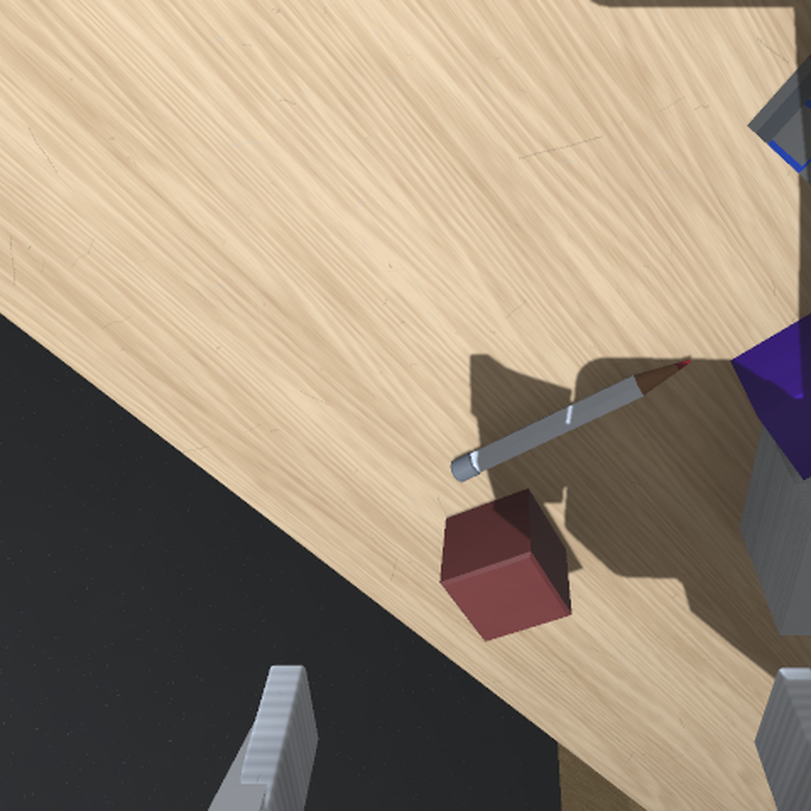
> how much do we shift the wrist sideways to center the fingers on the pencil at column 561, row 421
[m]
0.02 m right
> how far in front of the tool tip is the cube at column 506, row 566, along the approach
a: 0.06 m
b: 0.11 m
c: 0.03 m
b
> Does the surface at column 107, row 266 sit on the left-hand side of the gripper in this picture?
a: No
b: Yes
b
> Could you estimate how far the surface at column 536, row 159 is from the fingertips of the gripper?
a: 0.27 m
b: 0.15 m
b
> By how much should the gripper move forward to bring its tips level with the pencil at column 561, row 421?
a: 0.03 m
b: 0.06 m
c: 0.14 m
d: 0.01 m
c
